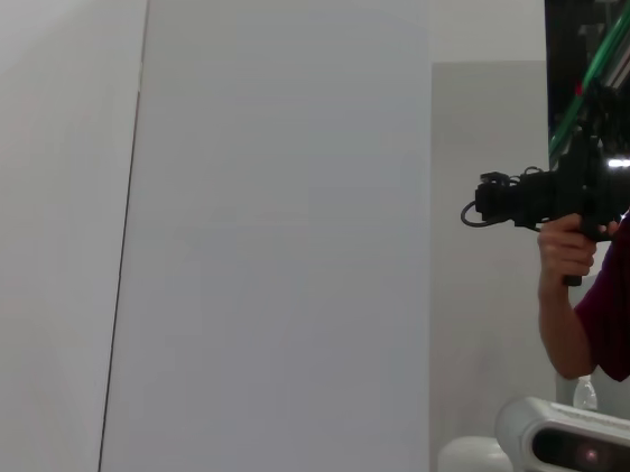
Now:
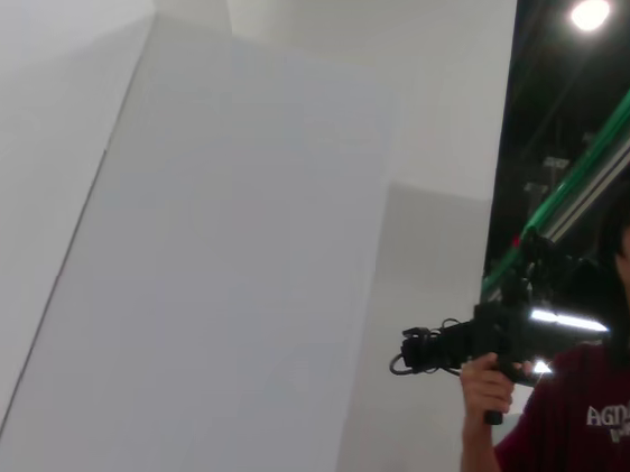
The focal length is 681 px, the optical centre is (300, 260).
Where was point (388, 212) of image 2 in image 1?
[437, 96]
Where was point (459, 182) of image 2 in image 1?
[506, 46]
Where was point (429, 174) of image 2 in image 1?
[474, 45]
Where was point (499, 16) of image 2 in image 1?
out of view
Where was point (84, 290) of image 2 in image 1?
[152, 250]
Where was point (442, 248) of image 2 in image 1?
[500, 121]
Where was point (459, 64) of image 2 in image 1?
out of view
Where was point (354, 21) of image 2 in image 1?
out of view
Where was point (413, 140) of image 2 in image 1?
[449, 13]
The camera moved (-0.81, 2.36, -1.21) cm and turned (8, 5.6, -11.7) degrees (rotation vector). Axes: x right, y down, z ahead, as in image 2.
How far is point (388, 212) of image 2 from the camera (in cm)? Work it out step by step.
In image 1: (437, 96)
Lens distortion: small
With the camera's turn undone = (437, 96) rotated by (-8, -5.6, 11.7) degrees = (387, 218)
Disparity in y = 218 - 212 = 6 px, too small to triangulate
Depth by eye: about 214.0 cm
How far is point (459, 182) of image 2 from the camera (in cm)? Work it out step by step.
In image 1: (506, 46)
Lens distortion: small
With the camera's turn undone = (506, 46) rotated by (-8, -5.6, 11.7) degrees = (458, 187)
Disparity in y = 187 - 182 = 5 px, too small to triangulate
Depth by eye: about 219.6 cm
